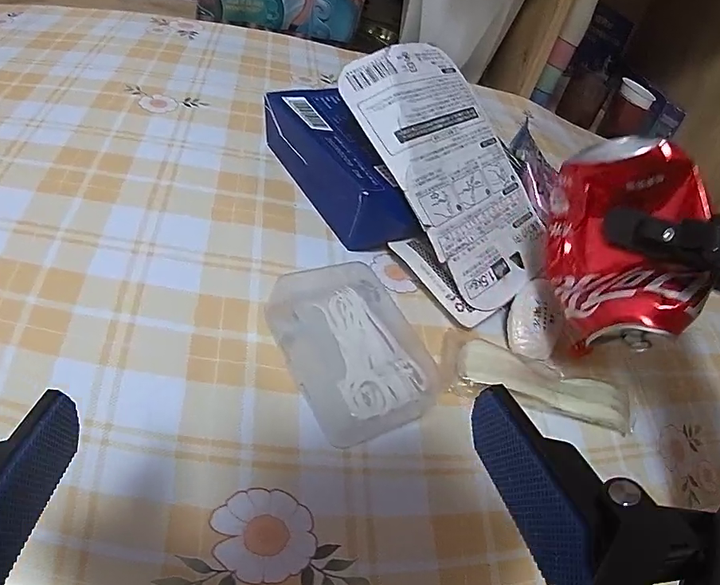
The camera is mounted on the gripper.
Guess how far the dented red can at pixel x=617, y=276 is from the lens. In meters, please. 0.214 meters
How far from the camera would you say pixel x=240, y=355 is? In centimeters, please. 21.2 centimeters
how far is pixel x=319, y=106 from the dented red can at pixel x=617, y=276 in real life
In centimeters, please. 21.2 centimeters
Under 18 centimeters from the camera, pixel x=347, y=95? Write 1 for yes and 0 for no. 0
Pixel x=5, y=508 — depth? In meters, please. 0.064 meters
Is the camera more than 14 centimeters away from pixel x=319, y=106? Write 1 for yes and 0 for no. 1
